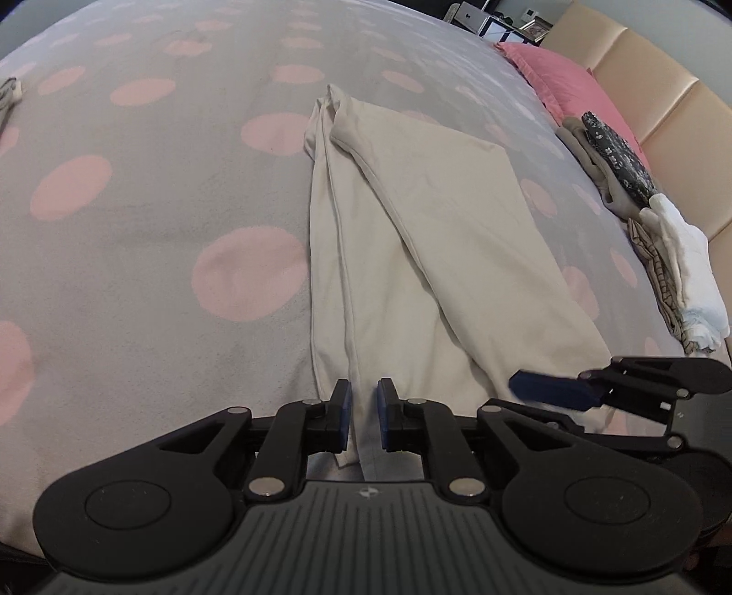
Tell me the distance from the viewpoint to pixel x=285, y=161. In cm, please. Answer: Depth: 25.2 cm.
Judging by depth only, is pixel x=559, y=311 nearer to the viewer than pixel x=488, y=41? Answer: yes
Distance from camera: which is greater, pixel x=86, y=216 or pixel x=578, y=246? Answer: Probably pixel x=578, y=246.
